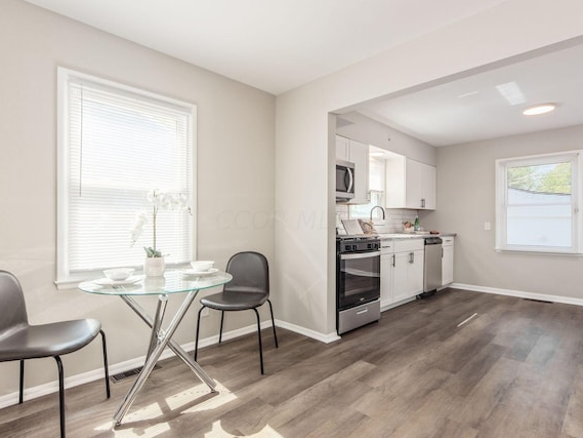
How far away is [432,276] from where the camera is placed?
17.2ft

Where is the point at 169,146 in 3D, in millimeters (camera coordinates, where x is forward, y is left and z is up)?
(2853, 1058, 630)

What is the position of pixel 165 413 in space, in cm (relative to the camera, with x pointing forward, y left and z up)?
(197, 75, -116)

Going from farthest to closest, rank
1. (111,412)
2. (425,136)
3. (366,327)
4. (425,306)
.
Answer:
(425,136) > (425,306) > (366,327) > (111,412)

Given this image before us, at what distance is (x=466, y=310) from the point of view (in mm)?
4462

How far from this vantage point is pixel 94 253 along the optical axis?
240 cm

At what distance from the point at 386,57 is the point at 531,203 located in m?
4.00

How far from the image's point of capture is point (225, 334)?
128 inches

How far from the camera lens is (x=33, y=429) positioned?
180 cm

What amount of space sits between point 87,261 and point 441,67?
9.62 ft

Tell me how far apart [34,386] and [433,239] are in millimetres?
5059

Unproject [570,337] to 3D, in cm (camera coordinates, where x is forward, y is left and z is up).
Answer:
(342, -277, -118)

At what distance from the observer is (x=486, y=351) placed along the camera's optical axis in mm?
3048

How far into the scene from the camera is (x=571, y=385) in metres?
2.43

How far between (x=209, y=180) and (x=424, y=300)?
3.68 m

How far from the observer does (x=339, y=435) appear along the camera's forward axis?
5.92ft

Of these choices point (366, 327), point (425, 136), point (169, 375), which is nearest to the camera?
point (169, 375)

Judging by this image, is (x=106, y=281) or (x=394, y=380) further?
(x=394, y=380)

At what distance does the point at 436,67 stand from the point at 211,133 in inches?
77.4

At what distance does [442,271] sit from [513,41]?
4.07 m

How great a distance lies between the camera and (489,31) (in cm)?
225

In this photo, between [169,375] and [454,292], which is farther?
[454,292]
